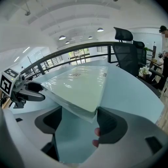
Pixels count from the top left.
[INFO] depth reading for the surface at (93, 53): 6637 millimetres
[INFO] the surface at (103, 65) vs the surface at (114, 94) depth delta: 289 millimetres
[INFO] the surface at (106, 89) z-depth: 236 millimetres
